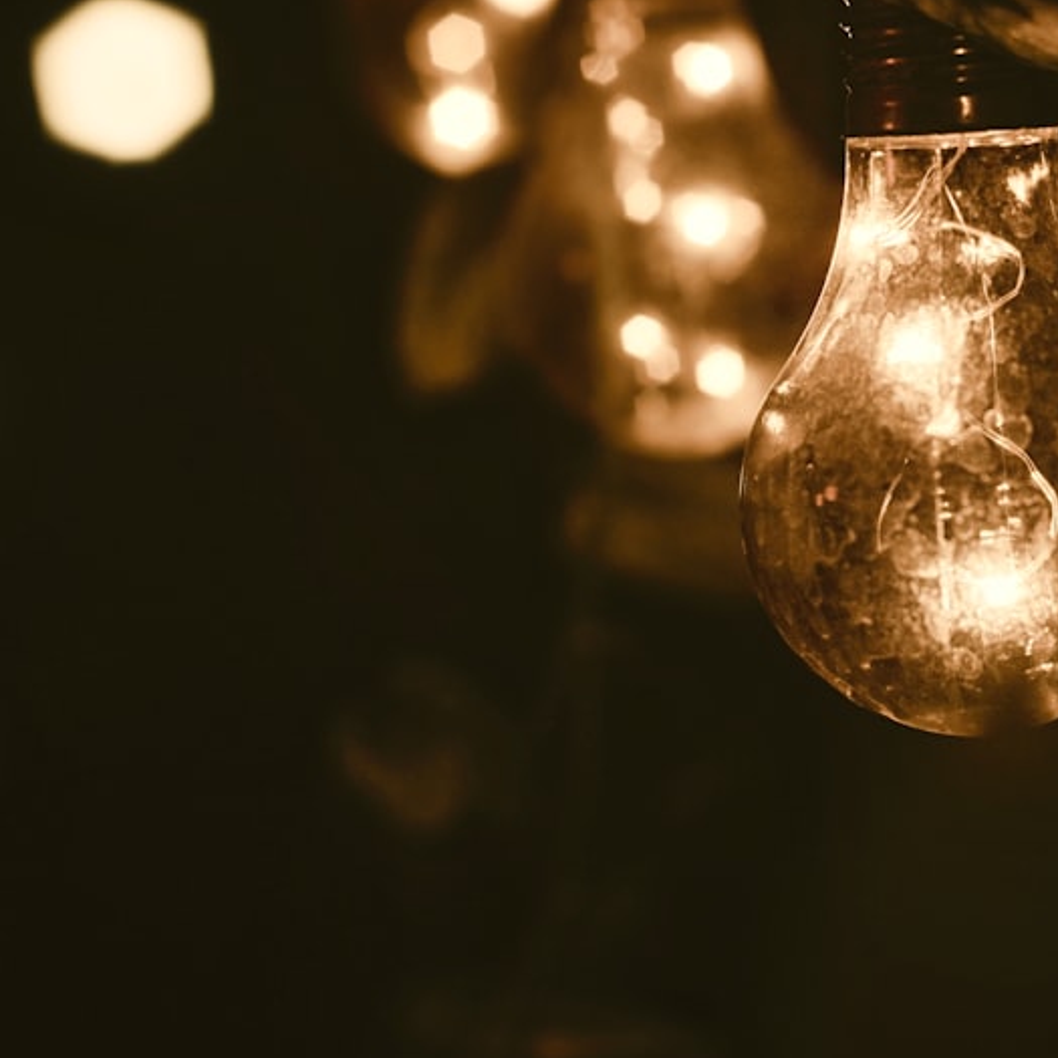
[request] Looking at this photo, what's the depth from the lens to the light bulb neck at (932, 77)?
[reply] Somewhere near 12.1 in.
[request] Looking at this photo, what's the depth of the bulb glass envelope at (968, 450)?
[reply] Somewhere near 11.9 in.
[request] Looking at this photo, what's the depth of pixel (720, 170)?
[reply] Somewhere near 17.9 in.
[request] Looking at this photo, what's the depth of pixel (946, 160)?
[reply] Somewhere near 12.3 in.
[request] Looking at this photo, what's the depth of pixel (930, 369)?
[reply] Somewhere near 12.1 in.
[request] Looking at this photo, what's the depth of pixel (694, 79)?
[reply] Somewhere near 18.0 in.
